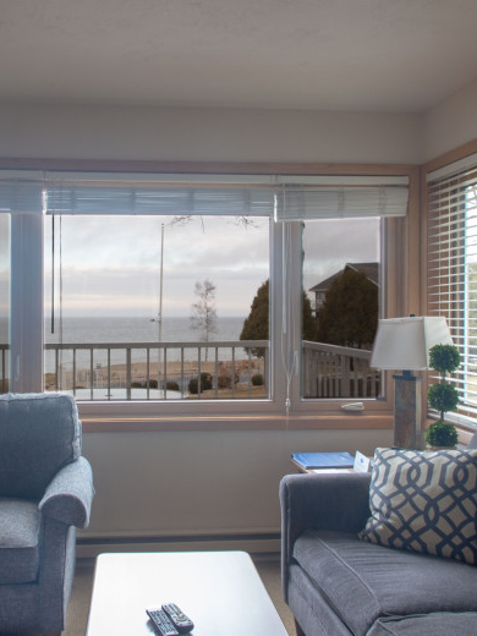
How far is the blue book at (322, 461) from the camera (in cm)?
307.6
